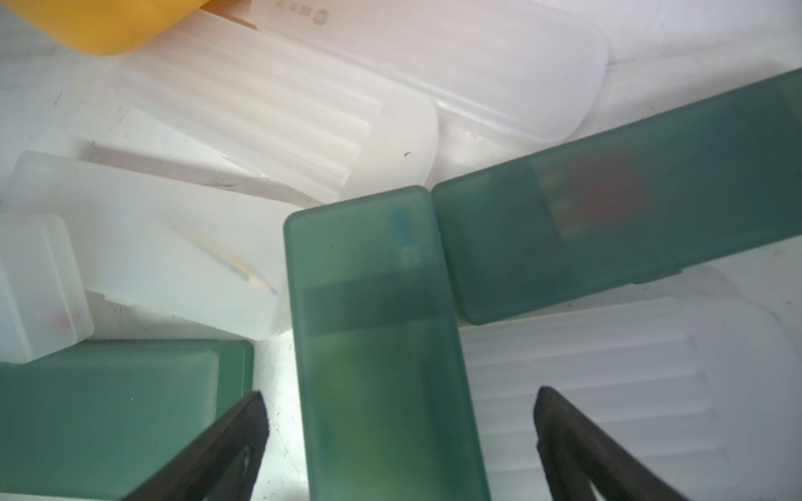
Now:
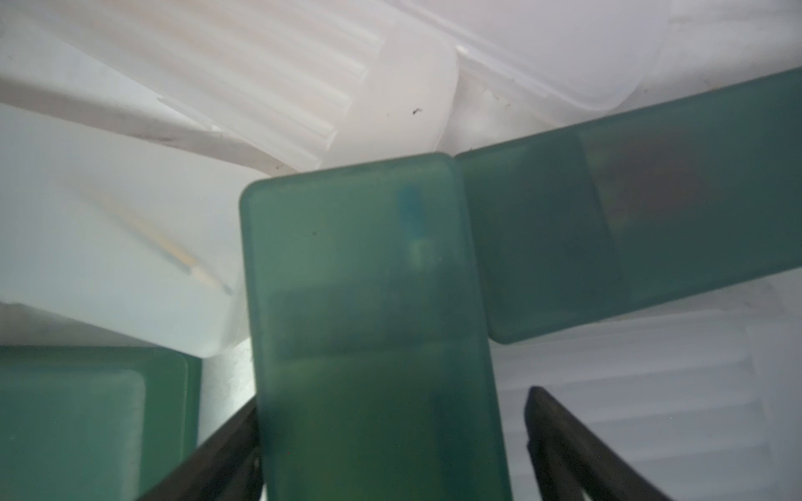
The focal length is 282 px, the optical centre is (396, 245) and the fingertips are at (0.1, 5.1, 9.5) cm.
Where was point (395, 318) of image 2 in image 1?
[386, 302]
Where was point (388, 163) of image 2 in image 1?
[382, 195]
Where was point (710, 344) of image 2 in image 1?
[660, 325]
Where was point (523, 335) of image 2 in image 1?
[493, 317]
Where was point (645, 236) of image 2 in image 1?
[588, 238]
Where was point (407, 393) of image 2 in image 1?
[395, 354]
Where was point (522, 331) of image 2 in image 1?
[493, 314]
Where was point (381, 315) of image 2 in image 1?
[376, 300]
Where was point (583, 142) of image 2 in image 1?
[535, 169]
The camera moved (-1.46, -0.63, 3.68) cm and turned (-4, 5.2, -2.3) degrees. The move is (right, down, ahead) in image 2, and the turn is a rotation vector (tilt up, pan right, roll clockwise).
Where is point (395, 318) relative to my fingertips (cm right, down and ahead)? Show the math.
Match in image 1: (386, 302)
Lens distortion: small
With the camera's turn undone = (386, 302) rotated by (4, -5.2, 2.3) degrees = (359, 281)
Shift in y = 281 - 318 = -37 px
Pixels from centre = 281 - 245 = 36 px
Depth = (focal length * move down - pixels from centre * move ahead) / shift = (282 * (-0.63) - 36 * 3.68) / (-37) = (-177.66 - 132.48) / (-37) = -310.14 / (-37) = 8.4 cm
Right of the camera ≈ 0.0 cm
Down from the camera ≈ 2.0 cm
Offset = (right, down, depth) - fingertips = (0.0, 2.0, 8.4) - (0.1, 5.1, 9.5) = (-0.1, -3.1, -1.1) cm
Between the fingers? no
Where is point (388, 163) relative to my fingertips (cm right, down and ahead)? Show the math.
Match in image 1: (382, 195)
Lens distortion: small
With the camera's turn undone = (382, 195) rotated by (4, -5.2, 2.3) degrees = (358, 173)
Shift in x = 358 - 388 = -30 px
Pixels from centre = 358 - 396 = -38 px
Depth = (focal length * move right - pixels from centre * move ahead) / shift = (282 * (-1.46) - (-38) * 3.68) / (-30) = (-411.72 - (-139.84)) / (-30) = -271.88 / (-30) = 9.1 cm
Right of the camera = (x - centre x) * depth / focal length = (388 - 396) * 9.1 / 282 = -0.3 cm
Down from the camera = (y - centre y) * depth / focal length = (163 - 245) * 9.1 / 282 = -2.6 cm
Offset = (right, down, depth) - fingertips = (-0.3, -2.6, 9.1) - (0.1, 5.1, 9.5) = (-0.4, -7.7, -0.4) cm
Between the fingers? no
